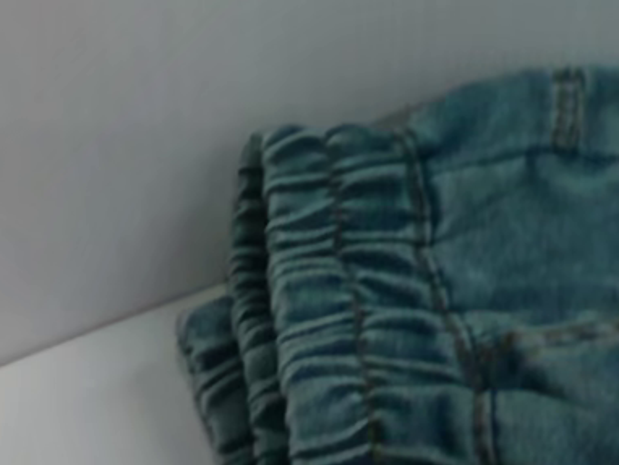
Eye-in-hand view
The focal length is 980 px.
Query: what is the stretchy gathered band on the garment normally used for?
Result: it helps the garment fit snugly and stay in place when worn.
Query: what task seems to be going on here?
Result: maybe handling or folding clothes
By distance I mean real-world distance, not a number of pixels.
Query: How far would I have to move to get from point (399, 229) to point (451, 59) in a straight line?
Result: 0.057 metres
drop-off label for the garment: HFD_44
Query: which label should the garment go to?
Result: it should go to HFD_44.
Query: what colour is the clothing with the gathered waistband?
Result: it's a faded blue.
